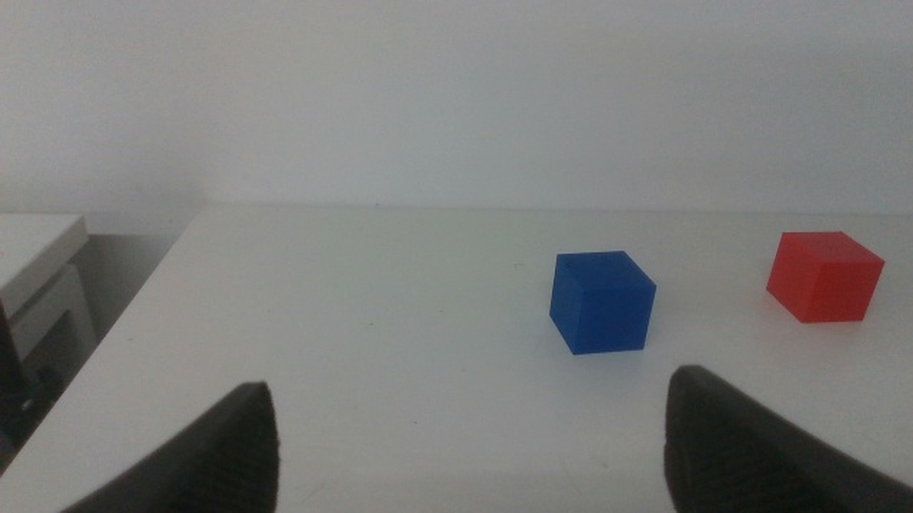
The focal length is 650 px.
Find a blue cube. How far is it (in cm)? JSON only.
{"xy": [602, 301], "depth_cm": 42.3}
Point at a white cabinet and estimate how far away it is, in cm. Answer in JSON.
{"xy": [42, 285], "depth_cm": 56.8}
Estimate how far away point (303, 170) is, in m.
0.65
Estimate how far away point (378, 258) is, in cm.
56.9
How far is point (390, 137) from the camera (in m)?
0.64
